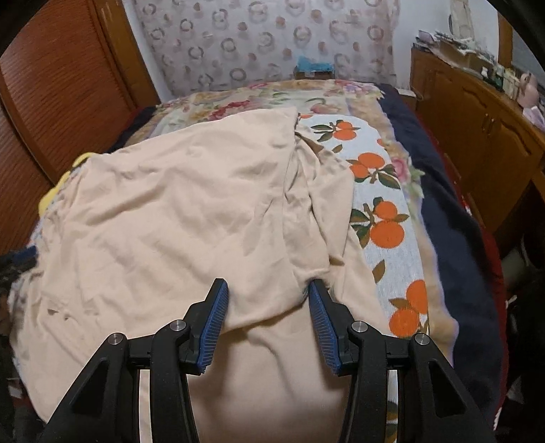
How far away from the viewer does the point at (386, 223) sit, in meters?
Around 0.152m.
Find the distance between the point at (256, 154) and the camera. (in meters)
0.205m or so.
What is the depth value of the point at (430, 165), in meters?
Depth: 0.543m.
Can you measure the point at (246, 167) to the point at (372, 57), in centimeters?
198.0cm
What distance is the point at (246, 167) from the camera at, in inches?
I'd say 7.6in.
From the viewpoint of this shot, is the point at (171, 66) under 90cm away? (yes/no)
no
